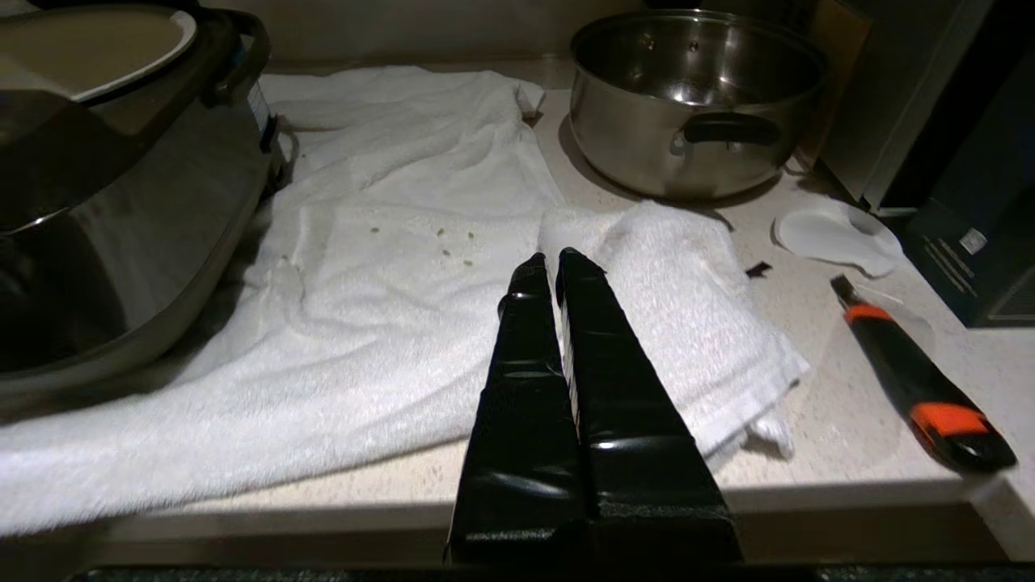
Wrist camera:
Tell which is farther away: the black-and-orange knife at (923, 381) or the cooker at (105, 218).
It would be the black-and-orange knife.
